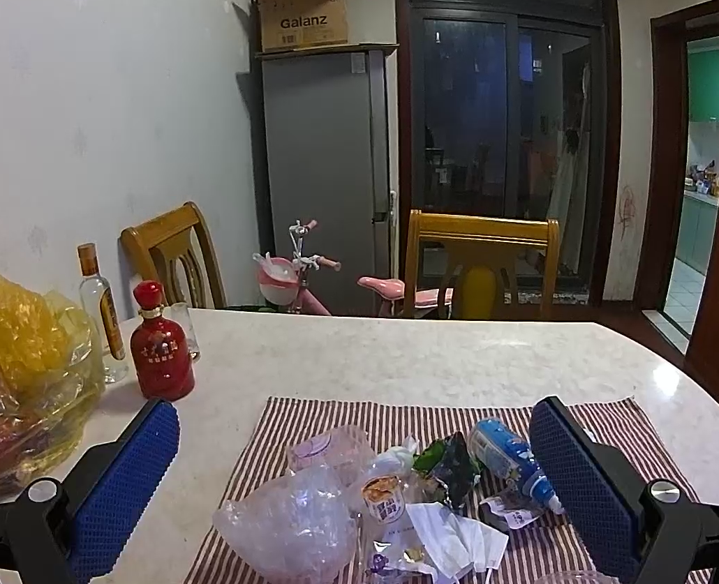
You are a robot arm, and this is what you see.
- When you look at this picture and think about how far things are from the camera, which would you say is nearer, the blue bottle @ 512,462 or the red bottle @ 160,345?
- Should be the blue bottle.
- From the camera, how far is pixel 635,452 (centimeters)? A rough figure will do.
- Roughly 50 centimeters.
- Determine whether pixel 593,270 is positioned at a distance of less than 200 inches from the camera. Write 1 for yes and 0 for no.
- 1
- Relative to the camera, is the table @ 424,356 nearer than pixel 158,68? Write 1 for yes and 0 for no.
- 1
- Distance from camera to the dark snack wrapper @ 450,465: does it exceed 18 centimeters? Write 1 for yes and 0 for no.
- 1
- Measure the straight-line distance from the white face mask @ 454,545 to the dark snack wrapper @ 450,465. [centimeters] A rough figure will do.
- approx 9 centimeters
